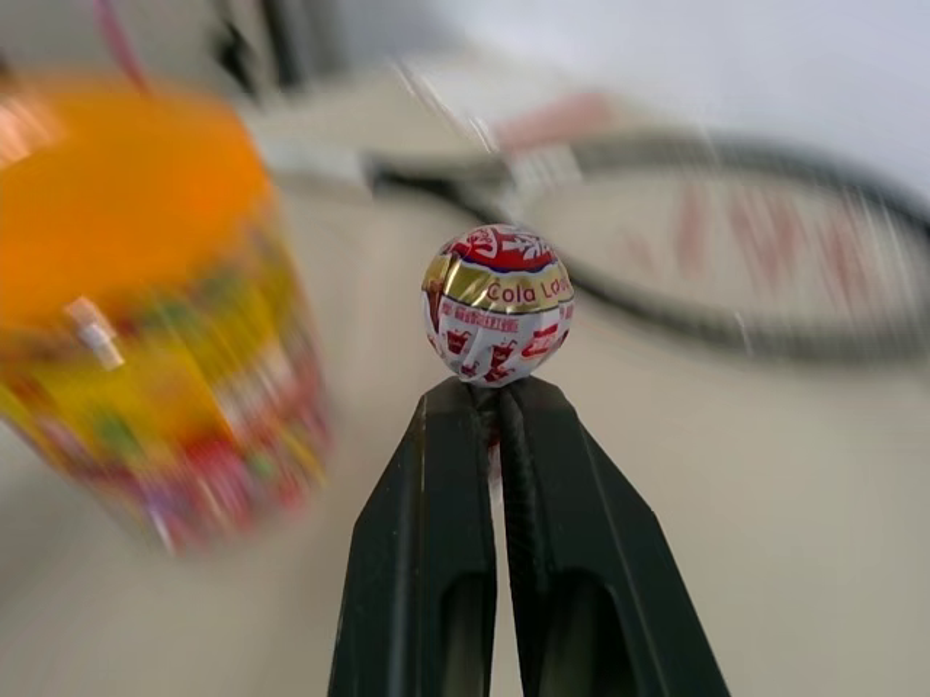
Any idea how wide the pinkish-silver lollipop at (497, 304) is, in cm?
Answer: 2.4 cm.
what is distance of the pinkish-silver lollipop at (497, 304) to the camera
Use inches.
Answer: 3.3 in.
